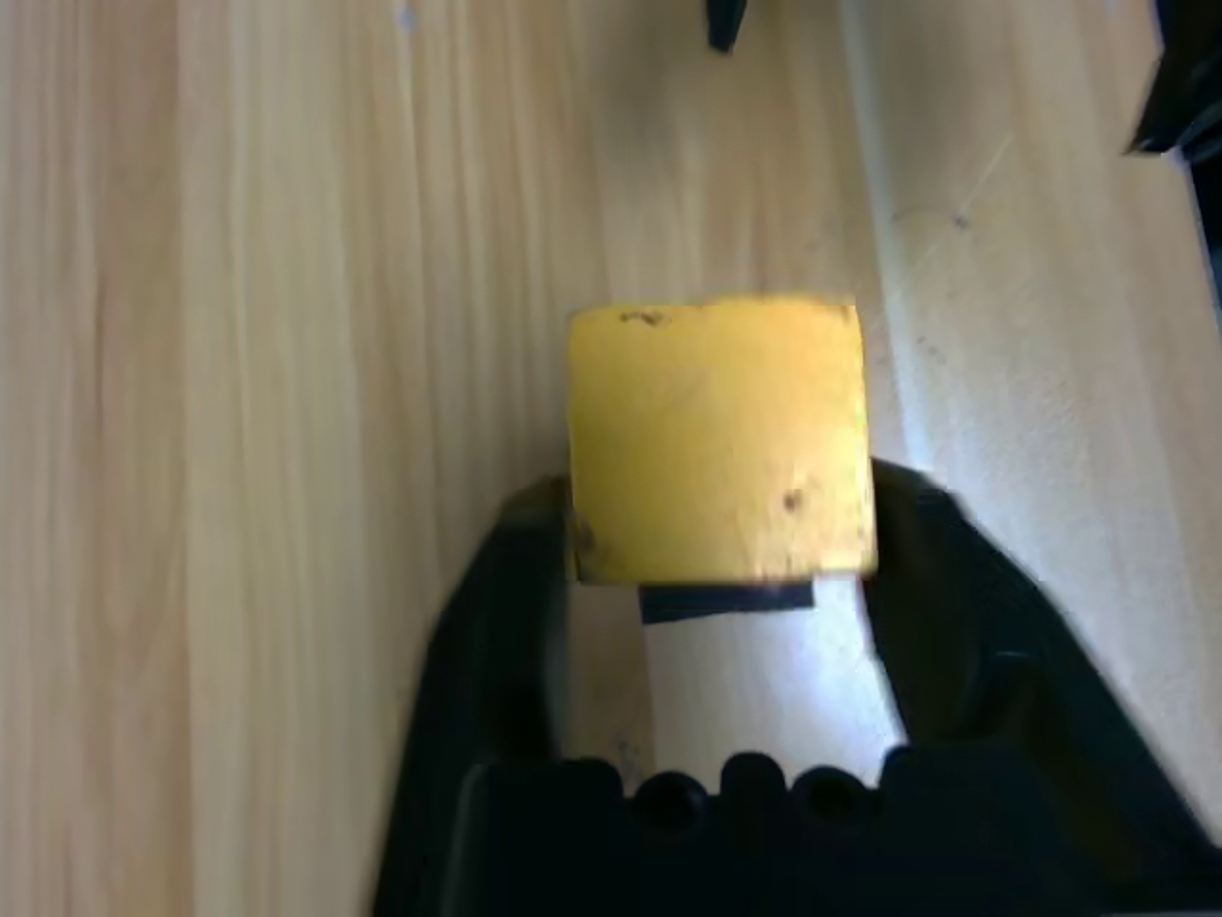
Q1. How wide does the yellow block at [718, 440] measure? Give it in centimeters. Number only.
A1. 4.1

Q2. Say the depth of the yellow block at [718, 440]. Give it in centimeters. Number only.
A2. 10.5

